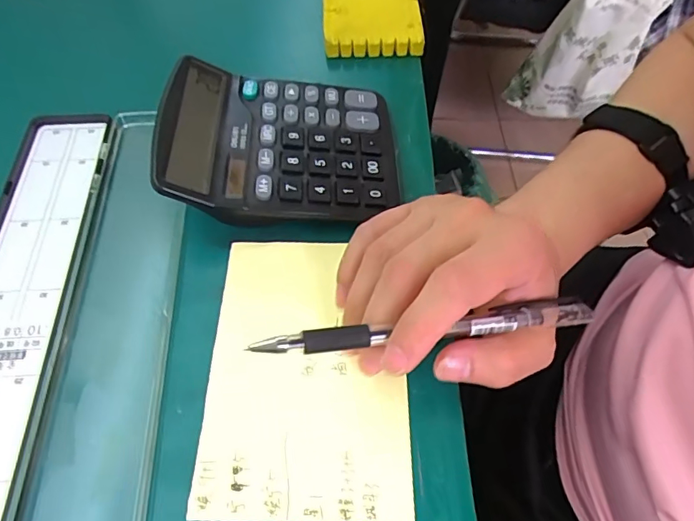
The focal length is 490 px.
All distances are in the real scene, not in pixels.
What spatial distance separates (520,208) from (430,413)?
0.135 meters

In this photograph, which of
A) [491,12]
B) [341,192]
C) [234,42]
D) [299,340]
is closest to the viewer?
[299,340]

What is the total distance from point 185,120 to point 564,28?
1.003 metres

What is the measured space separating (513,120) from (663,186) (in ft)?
4.037

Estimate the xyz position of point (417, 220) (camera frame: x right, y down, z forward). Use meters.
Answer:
(0.035, -0.020, 0.240)

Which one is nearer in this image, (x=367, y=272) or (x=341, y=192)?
(x=367, y=272)

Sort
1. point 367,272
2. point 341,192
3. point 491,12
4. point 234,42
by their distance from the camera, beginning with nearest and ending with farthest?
point 367,272
point 341,192
point 234,42
point 491,12

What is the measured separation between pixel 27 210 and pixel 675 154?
0.416 meters

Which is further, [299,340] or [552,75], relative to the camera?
[552,75]

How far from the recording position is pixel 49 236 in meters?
0.293

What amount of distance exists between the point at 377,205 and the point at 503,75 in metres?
1.672

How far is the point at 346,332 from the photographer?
0.213m

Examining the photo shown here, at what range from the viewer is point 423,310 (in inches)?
7.87

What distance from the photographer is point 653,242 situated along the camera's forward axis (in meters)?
0.329

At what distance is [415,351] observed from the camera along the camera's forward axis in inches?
7.94

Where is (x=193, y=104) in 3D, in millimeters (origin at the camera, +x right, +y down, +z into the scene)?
(-98, -100, 310)

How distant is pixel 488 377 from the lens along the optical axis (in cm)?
21.7

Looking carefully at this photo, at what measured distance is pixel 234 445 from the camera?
0.232 metres

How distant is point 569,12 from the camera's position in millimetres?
988

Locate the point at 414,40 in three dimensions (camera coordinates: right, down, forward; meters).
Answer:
(0.054, -0.174, 0.387)

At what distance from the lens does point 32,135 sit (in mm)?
333

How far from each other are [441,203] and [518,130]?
1.361m

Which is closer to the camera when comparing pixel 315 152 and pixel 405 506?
pixel 405 506
